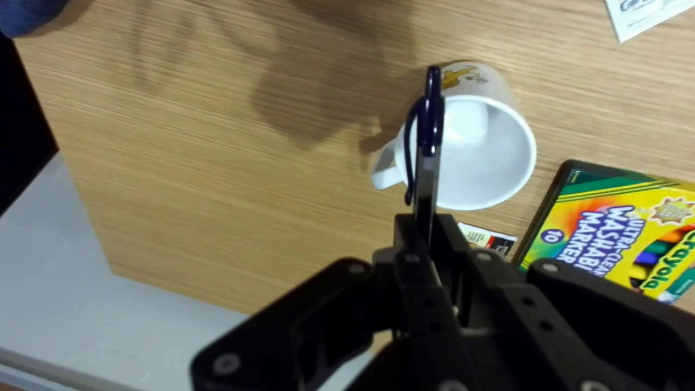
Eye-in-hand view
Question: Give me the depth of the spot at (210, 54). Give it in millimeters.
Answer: Measured from the camera, the spot at (210, 54) is 381 mm away.

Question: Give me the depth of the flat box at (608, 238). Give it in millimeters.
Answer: Measured from the camera, the flat box at (608, 238) is 379 mm away.

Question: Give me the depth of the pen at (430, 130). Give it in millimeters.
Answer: Measured from the camera, the pen at (430, 130) is 148 mm away.

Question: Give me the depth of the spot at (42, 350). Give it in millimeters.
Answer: Measured from the camera, the spot at (42, 350) is 646 mm away.

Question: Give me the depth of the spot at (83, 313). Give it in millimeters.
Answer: Measured from the camera, the spot at (83, 313) is 698 mm away.

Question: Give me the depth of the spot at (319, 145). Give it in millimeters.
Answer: Measured from the camera, the spot at (319, 145) is 419 mm away.

